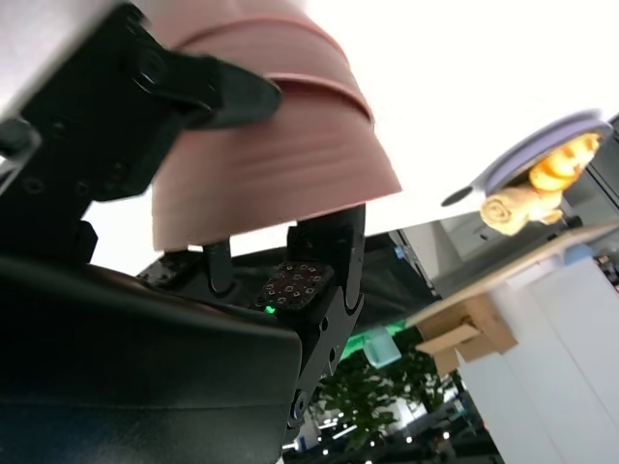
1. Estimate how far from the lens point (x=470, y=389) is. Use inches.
It's about 84.6 in away.
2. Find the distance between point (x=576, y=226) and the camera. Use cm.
164.4 cm, roughly.
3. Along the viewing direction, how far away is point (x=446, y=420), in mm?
Point (x=446, y=420) sits about 4098 mm away.
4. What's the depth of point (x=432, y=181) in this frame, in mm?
Somewhere near 545 mm.
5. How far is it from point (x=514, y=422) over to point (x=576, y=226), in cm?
approx 108.4 cm
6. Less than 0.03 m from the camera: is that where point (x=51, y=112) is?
Nope
